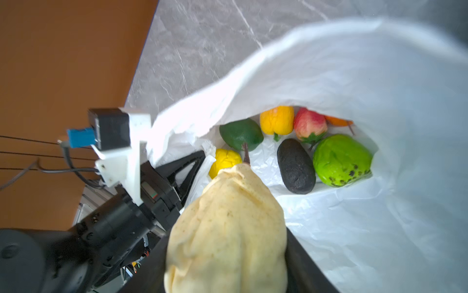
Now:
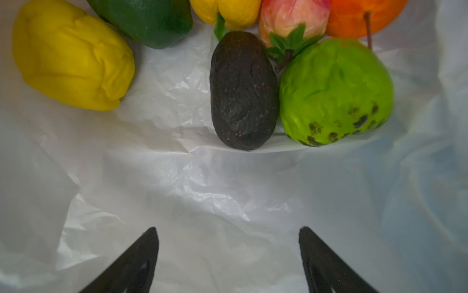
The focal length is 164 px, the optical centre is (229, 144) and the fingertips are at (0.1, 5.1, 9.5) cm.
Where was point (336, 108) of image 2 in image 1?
[337, 170]
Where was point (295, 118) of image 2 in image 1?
[322, 176]
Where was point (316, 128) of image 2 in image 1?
[332, 179]
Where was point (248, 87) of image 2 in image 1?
[295, 166]
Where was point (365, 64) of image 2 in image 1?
[345, 148]
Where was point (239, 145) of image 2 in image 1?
[299, 192]
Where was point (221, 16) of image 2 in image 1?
[275, 133]
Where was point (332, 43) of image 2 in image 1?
[329, 141]
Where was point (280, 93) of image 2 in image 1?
[313, 165]
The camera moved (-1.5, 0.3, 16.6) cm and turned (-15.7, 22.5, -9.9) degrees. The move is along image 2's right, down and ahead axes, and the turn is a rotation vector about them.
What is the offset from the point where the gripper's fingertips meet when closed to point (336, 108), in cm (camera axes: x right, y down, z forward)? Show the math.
Same point in image 1: (337, 170)
Lens distortion: small
Without the rotation = (337, 170) rotated by (15.7, -22.5, 9.9) degrees = (258, 134)
Shift in x = 258 - 336 = -78 px
Pixels from centre = 258 - 229 = 29 px
Depth = (focal length · move right - pixels from centre · move ahead) / shift = (164 · (-1.5) - 29 · 16.6) / (-78) = (-246 - 481.4) / (-78) = -727.4 / (-78) = 9.3 cm
Right of the camera = (x - centre x) · depth / focal length = (336 - 229) · 9.3 / 164 = 6.1 cm
Down from the camera = (y - centre y) · depth / focal length = (108 - 144) · 9.3 / 164 = -2.0 cm
Offset = (right, down, depth) - fingertips = (6.1, -2.0, 9.3) - (0.1, 5.1, 9.5) = (6.0, -7.1, -0.2) cm
Between the fingers? no
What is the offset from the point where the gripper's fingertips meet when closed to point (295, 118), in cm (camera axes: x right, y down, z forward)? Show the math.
Same point in image 1: (322, 176)
Lens distortion: small
Without the rotation = (322, 176) rotated by (15.7, -22.5, 9.9) degrees = (246, 137)
Shift in x = 246 - 295 = -49 px
Pixels from centre = 246 - 229 = 17 px
Depth = (focal length · move right - pixels from centre · move ahead) / shift = (164 · (-1.5) - 17 · 16.6) / (-49) = (-246 - 282.2) / (-49) = -528.2 / (-49) = 10.8 cm
Right of the camera ≈ 4.3 cm
Down from the camera ≈ -1.5 cm
Offset = (right, down, depth) - fingertips = (4.3, -1.5, 10.8) - (0.1, 5.1, 9.5) = (4.2, -6.6, 1.3) cm
Between the fingers? no
